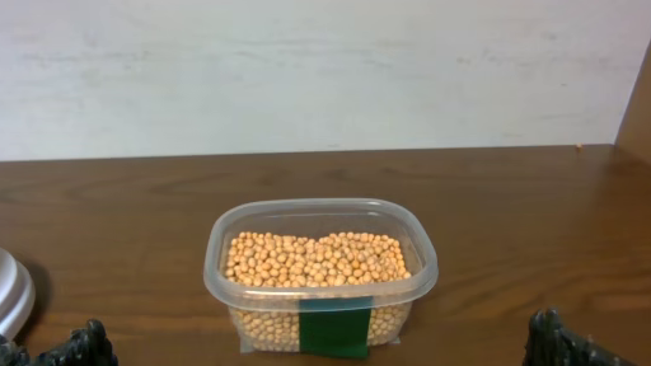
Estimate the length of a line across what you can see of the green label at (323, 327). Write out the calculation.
True size ~ 4.5 cm
Opposite edges: (300, 327), (368, 327)
Size in pixels = 368 - 300 = 68 px
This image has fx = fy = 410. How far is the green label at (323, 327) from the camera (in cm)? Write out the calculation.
Depth = focal length * true size / size in pixels = 410 * 4.5 / 68 = 27.1 cm
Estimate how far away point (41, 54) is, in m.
0.519
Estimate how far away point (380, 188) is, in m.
0.518
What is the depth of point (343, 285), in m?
0.286
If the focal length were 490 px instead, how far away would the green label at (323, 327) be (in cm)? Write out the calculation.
Depth = focal length * true size / size in pixels = 490 * 4.5 / 68 = 32.4 cm
